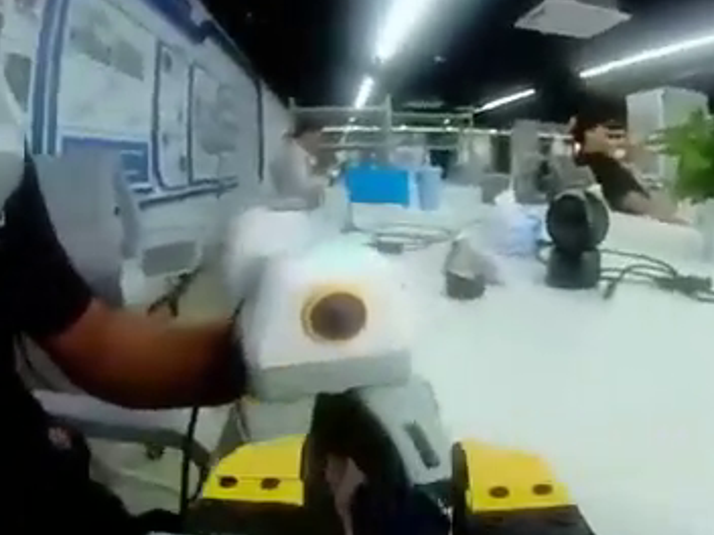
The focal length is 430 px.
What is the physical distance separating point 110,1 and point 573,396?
2.60m

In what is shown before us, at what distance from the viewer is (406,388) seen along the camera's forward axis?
0.19 metres

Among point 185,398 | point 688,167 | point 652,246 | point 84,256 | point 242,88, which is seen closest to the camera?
point 185,398

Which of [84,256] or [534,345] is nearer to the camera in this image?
[534,345]

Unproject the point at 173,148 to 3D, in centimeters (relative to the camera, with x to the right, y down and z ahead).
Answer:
(-139.5, -85.8, 292.7)

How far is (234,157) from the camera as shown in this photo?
174.06 inches

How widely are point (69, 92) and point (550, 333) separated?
2.13 meters

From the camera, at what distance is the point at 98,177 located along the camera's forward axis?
106.3 cm

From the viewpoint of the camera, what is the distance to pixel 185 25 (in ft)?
9.30

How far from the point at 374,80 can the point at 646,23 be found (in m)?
3.46

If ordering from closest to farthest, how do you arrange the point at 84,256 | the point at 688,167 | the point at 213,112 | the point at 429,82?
the point at 688,167
the point at 84,256
the point at 213,112
the point at 429,82

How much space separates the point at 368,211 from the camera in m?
1.35

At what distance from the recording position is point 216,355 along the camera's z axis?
29.8 centimetres

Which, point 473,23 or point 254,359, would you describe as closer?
point 254,359

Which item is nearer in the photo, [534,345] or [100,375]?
[100,375]

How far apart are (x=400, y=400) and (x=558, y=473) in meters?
0.12

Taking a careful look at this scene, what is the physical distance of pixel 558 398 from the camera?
0.29m

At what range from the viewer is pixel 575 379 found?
316 millimetres

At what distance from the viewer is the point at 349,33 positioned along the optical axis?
4420mm

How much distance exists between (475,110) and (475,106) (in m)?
0.06

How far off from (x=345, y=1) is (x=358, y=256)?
433.3 centimetres

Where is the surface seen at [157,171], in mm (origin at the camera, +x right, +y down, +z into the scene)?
(-1385, -630, 2668)

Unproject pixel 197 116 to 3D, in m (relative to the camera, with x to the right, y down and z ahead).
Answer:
(-1.404, -1.271, 3.370)
